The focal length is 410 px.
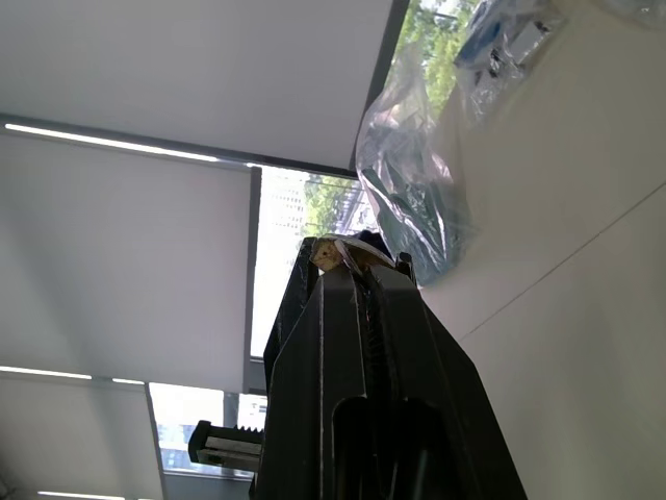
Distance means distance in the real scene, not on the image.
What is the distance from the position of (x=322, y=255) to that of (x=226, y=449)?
0.098 metres

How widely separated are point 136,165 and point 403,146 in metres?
0.901

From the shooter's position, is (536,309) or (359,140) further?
(359,140)

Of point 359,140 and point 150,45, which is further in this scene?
point 150,45

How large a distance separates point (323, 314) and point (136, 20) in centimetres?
103.5

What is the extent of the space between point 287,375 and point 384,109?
521 millimetres

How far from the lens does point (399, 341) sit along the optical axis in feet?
0.213

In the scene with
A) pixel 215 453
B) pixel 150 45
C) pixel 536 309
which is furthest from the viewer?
pixel 150 45

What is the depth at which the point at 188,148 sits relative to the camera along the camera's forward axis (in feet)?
3.625

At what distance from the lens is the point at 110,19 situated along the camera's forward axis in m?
0.873

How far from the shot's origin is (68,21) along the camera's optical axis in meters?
0.880

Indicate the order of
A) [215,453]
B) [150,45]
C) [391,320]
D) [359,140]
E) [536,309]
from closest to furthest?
[391,320] → [215,453] → [536,309] → [359,140] → [150,45]

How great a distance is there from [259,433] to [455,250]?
382 millimetres

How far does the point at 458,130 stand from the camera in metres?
0.485

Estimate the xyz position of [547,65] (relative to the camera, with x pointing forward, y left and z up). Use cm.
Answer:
(35.3, -19.2, 16.3)

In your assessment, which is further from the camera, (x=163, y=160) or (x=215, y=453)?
(x=163, y=160)

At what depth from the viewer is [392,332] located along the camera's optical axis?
0.217 feet

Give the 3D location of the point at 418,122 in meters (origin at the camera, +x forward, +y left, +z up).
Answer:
(0.533, -0.119, 0.169)

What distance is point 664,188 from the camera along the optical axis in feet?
0.726

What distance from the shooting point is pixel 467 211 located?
464mm

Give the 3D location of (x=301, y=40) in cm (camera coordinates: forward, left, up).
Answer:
(89.5, 5.7, 46.5)

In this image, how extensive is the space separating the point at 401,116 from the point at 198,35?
605mm

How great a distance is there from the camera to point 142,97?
100.3 centimetres
